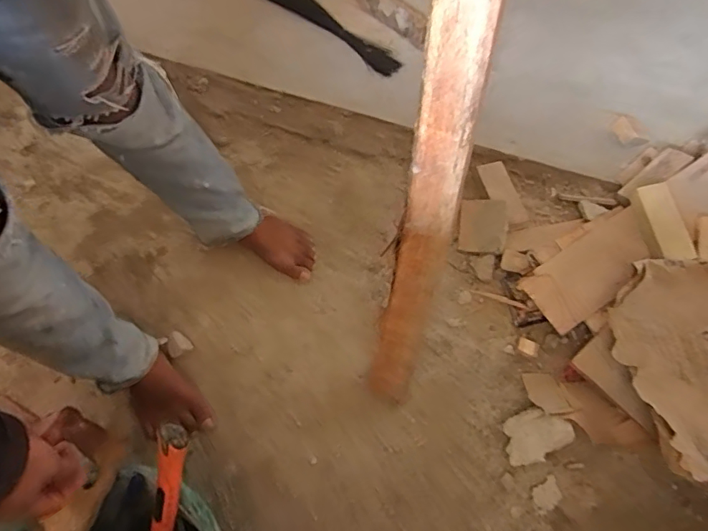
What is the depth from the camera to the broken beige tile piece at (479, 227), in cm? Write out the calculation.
Edge pixels: (482, 199), (482, 254)
True span parallel to the image plane ≈ 10.6 cm
Apparent span = 254 - 199 = 55 px
Focal length ≈ 510 px
Depth = focal length * true span / apparent span = 510 * 10.6 / 55 = 98.3 cm
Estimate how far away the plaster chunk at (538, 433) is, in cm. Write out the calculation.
Edge pixels: (503, 433), (575, 433)
True span parallel to the image plane ≈ 11.2 cm
Apparent span = 575 - 503 = 72 px
Depth = focal length * true span / apparent span = 510 * 11.2 / 72 = 79.3 cm
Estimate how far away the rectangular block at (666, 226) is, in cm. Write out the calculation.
Edge pixels: (650, 184), (682, 260)
True span parallel to the image plane ≈ 14.5 cm
Apparent span = sqrt((682 - 650)^2 + (260 - 184)^2) = 82 px
Depth = focal length * true span / apparent span = 510 * 14.5 / 82 = 90.2 cm
